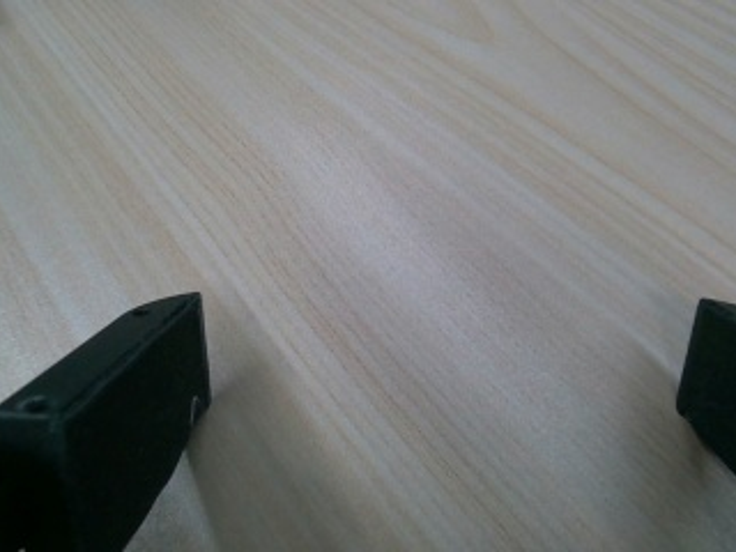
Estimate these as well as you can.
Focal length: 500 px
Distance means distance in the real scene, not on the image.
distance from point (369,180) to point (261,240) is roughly 3.0 centimetres
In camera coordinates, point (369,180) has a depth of 12.3 centimetres.
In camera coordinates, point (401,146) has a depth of 12.8 centimetres.
